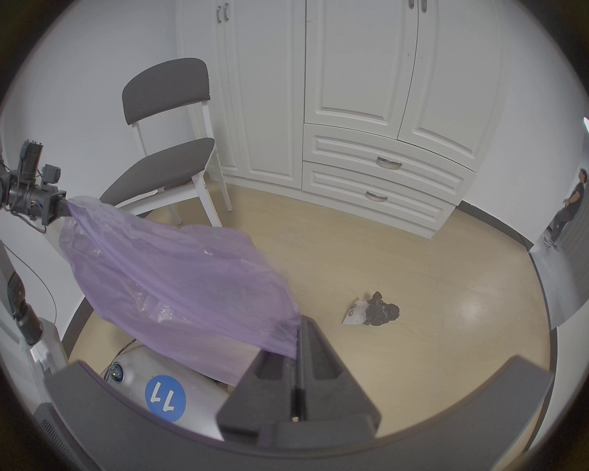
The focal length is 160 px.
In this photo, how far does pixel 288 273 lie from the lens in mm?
642

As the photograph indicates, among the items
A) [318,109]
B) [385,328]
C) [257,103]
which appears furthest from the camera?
[257,103]

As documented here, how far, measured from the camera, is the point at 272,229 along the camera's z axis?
803 millimetres

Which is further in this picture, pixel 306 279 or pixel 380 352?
pixel 306 279

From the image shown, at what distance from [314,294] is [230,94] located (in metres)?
1.023

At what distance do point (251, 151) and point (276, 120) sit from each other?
0.827ft

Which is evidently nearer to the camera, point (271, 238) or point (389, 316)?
point (389, 316)

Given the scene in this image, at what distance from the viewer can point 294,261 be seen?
675 mm

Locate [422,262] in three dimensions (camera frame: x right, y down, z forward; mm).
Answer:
(633, 130, 653)

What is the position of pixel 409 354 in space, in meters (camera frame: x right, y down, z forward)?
(0.404, 0.413, 0.399)

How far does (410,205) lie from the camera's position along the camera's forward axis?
0.670 m

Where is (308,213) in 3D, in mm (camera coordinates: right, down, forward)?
(79, -130, 886)

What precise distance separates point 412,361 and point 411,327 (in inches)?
4.91

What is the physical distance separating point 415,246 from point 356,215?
37.1 cm

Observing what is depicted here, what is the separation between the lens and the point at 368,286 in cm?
58.9

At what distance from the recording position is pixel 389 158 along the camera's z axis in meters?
0.571

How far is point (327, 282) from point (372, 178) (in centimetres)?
50.9

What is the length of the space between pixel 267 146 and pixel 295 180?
0.242 metres

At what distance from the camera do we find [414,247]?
71.5cm

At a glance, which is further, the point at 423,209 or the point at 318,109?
the point at 423,209

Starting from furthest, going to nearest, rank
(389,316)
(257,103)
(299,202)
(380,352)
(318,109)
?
(299,202) → (257,103) → (318,109) → (380,352) → (389,316)

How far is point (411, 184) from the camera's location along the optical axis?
0.597 m

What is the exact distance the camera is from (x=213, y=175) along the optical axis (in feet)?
3.652
